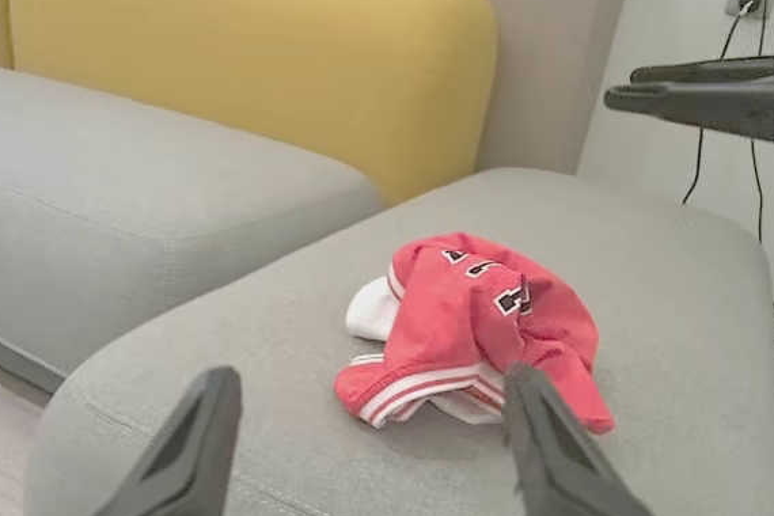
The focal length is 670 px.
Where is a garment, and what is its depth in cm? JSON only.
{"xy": [492, 315], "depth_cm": 40.8}
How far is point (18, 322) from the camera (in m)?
0.893
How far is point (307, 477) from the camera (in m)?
0.428
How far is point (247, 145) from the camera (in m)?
1.122
